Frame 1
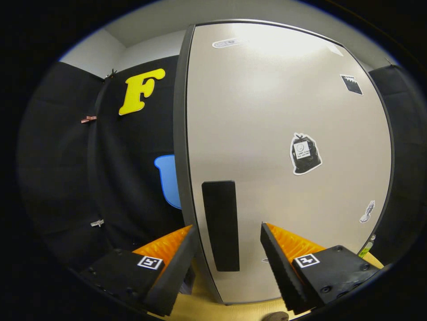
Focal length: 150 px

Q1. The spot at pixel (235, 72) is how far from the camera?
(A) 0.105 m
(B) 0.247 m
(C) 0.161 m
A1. C

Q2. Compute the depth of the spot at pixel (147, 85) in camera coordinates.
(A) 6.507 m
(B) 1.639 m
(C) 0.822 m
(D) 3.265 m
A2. C

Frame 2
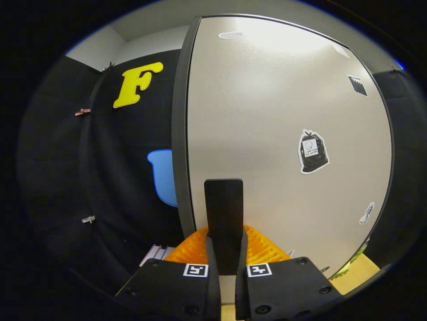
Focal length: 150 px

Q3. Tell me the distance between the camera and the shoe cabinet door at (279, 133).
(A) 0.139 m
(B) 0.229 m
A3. A

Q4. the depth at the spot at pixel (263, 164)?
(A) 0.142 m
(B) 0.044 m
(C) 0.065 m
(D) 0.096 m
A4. A

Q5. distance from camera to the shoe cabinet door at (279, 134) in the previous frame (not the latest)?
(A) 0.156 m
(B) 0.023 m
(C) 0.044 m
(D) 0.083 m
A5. A

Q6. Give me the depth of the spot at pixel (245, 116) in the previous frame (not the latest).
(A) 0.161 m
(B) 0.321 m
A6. A

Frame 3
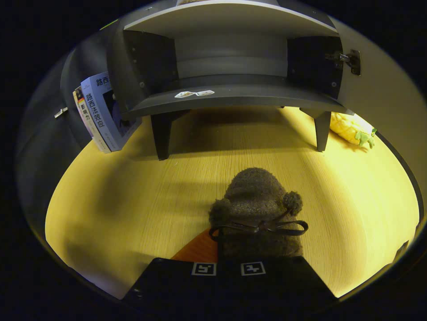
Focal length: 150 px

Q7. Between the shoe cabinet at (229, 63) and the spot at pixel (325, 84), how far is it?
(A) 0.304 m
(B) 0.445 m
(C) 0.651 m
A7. A

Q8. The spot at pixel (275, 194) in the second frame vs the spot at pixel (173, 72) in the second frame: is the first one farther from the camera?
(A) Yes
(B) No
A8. B

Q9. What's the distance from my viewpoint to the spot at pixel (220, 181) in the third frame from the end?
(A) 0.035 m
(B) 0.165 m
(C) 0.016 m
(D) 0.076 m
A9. B

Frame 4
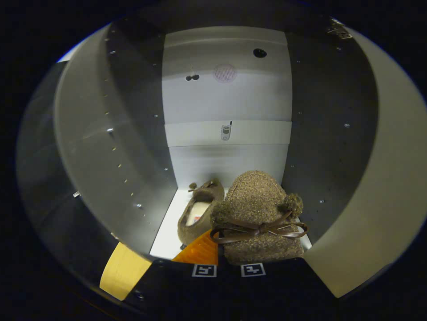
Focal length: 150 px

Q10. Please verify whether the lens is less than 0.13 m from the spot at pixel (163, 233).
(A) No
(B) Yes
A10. A

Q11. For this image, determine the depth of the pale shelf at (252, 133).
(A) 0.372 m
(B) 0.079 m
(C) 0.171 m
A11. A

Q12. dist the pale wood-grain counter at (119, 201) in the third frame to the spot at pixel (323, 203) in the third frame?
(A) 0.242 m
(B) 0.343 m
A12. B

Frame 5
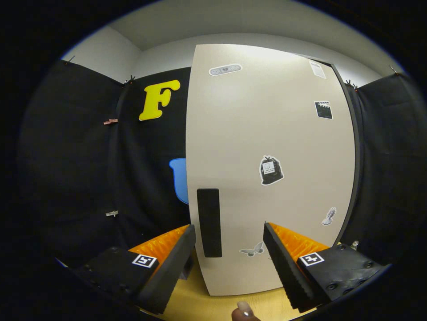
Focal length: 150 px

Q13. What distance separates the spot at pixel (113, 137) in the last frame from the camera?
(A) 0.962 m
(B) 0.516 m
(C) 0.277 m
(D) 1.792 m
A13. A

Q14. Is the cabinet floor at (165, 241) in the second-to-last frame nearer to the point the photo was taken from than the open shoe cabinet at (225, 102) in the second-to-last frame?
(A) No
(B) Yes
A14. B

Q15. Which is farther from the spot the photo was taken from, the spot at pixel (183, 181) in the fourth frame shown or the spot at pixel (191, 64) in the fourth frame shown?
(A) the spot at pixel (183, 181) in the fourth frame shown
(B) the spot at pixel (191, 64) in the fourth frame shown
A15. A

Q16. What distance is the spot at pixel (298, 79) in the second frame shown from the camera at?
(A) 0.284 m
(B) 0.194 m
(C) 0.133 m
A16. C

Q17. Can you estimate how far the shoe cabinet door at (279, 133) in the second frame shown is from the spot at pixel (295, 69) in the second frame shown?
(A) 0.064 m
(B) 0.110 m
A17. B

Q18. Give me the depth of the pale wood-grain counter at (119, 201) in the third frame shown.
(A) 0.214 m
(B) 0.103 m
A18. A

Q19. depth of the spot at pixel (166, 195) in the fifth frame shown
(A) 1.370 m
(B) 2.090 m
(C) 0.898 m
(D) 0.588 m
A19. C

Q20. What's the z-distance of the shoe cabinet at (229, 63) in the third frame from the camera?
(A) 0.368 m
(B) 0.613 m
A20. A

